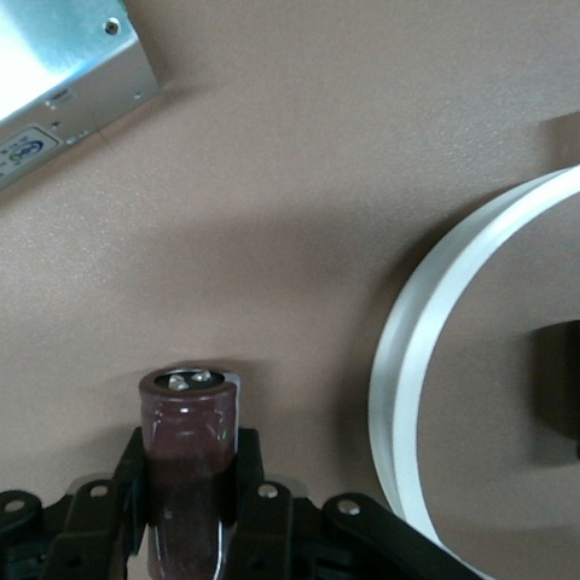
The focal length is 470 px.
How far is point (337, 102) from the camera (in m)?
0.154
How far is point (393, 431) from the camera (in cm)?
13.8
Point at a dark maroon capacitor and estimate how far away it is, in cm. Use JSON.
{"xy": [189, 404], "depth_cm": 13.1}
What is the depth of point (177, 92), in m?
0.154
